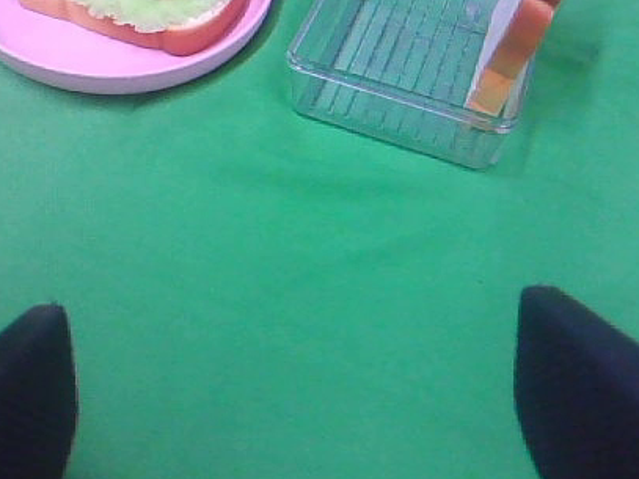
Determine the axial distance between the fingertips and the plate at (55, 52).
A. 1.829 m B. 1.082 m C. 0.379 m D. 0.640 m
C

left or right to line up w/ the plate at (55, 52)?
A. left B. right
A

